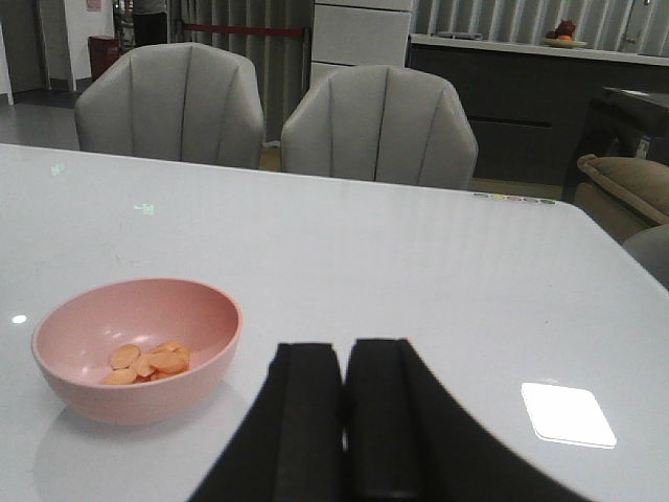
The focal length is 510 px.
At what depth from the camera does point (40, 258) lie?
1.837ft

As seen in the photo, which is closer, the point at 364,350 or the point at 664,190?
the point at 364,350

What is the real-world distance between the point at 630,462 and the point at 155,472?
31.7cm

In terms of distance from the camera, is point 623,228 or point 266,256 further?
point 623,228

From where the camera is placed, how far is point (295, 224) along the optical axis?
712mm

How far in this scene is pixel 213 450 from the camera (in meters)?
0.337

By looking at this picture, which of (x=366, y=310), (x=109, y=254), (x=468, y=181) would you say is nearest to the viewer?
(x=366, y=310)

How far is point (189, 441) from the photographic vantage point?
0.342m

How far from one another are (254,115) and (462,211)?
67.6 cm

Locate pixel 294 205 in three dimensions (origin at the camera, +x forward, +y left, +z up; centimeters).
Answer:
(78.2, 5.7, 5.1)

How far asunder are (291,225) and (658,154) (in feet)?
4.623

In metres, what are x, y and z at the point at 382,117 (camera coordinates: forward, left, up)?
(1.338, -0.131, 0.315)

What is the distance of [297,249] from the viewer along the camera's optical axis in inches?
25.07

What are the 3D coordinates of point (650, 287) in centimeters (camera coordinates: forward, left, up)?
(62.1, -38.1, -5.8)

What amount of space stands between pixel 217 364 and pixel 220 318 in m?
0.077

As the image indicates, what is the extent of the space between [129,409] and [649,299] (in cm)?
55.8

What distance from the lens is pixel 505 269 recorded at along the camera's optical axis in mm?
631

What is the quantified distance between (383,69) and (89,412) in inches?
47.32

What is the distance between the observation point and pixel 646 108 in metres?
1.727

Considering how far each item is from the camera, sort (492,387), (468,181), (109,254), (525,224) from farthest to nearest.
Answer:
(468,181), (525,224), (109,254), (492,387)

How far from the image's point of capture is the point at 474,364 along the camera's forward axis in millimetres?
448

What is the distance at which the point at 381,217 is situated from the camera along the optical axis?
76.5 centimetres

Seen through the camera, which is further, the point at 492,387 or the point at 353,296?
the point at 353,296
